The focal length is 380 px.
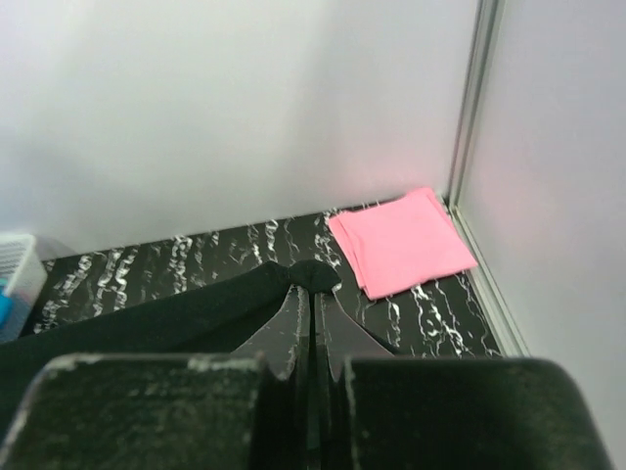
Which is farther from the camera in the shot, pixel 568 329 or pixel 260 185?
pixel 260 185

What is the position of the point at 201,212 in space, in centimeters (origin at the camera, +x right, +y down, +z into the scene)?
(-25.9, -5.9, 85.6)

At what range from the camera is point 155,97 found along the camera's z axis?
2.107ft

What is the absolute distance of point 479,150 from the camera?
722 mm

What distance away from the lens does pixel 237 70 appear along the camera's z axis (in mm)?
625

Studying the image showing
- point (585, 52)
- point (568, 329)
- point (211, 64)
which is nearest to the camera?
point (585, 52)

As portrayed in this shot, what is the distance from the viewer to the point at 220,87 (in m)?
0.642

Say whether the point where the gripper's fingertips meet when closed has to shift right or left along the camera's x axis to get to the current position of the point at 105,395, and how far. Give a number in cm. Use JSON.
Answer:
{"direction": "left", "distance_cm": 1.6}

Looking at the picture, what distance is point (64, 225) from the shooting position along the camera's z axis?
836 millimetres

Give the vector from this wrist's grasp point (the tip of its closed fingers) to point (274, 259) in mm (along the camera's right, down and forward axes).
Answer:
(-90, 25, 676)

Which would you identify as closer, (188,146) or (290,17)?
(290,17)

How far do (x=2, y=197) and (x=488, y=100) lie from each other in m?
0.943

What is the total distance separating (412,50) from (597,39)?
28.5 cm

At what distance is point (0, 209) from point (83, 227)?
152 mm

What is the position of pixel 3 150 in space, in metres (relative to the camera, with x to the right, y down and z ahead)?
(-0.564, -0.160, 0.681)

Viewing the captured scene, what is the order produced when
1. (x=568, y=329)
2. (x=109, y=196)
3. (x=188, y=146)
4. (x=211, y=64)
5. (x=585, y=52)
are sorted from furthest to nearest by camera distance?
1. (x=109, y=196)
2. (x=188, y=146)
3. (x=211, y=64)
4. (x=568, y=329)
5. (x=585, y=52)

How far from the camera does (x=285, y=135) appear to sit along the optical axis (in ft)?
2.394

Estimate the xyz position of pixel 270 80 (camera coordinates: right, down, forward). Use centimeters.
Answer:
(-7.9, -26.7, 64.5)

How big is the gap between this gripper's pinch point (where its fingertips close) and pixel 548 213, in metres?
0.518

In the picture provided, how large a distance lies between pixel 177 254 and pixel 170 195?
5.66 inches

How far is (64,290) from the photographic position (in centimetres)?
85.1

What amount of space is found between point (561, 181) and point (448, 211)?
38.1 centimetres

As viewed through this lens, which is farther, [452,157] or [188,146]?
[452,157]

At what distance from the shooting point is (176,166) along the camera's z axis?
754 millimetres

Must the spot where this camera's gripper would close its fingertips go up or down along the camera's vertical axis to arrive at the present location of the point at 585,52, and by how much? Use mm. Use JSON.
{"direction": "up", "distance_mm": 227}

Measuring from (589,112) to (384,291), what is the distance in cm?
42.2

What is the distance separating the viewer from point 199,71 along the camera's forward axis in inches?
24.33
